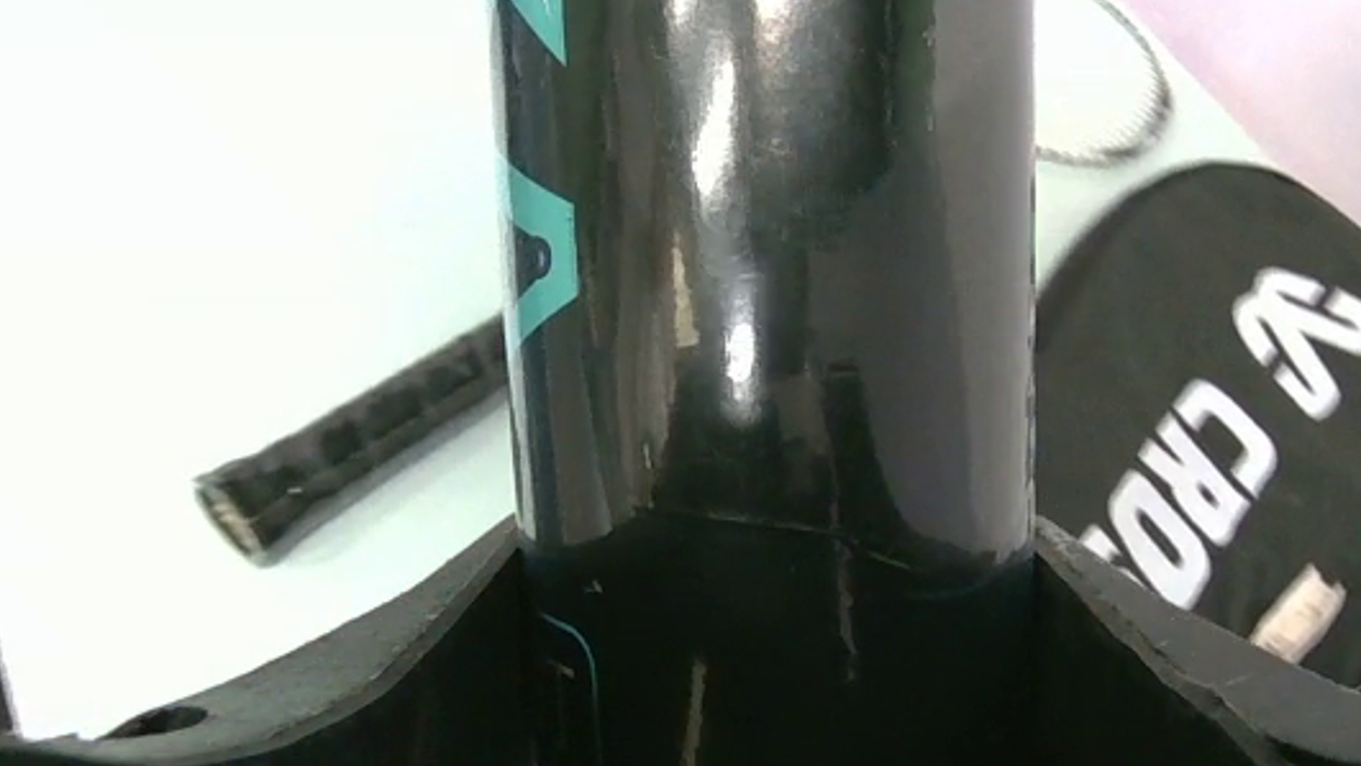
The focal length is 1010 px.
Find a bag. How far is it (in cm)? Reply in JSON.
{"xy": [1257, 416], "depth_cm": 47.7}
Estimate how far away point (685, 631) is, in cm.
10.5
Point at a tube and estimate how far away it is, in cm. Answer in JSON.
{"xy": [762, 6], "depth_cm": 9.5}
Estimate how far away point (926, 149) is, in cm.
10.1
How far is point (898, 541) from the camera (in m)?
0.105
